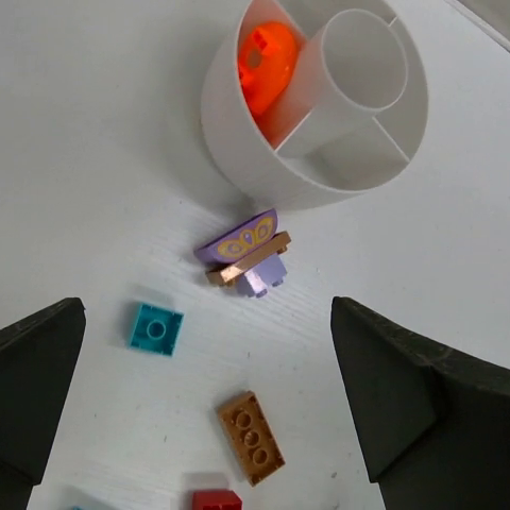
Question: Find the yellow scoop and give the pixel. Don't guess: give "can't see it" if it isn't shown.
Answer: can't see it

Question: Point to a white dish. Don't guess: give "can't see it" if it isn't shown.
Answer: (x=234, y=159)

